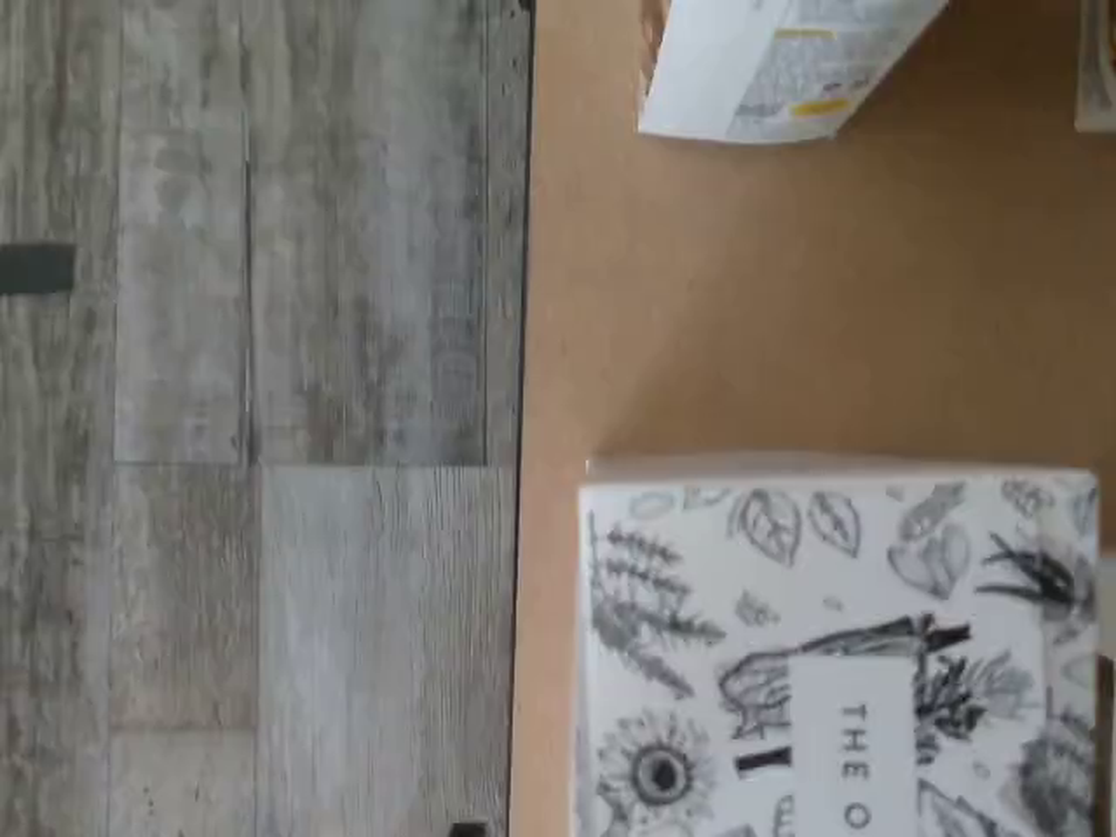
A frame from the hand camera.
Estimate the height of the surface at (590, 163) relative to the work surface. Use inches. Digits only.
0.0
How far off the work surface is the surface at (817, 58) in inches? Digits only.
2.9
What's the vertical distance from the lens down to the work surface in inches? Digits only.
12.3
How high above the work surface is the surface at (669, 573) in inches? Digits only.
7.2
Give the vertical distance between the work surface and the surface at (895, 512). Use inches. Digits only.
7.2
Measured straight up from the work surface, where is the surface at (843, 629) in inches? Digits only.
7.3
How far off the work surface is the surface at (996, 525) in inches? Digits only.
7.2
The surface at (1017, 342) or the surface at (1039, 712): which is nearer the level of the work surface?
surface at (1017, 342)
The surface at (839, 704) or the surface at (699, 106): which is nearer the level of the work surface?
surface at (699, 106)
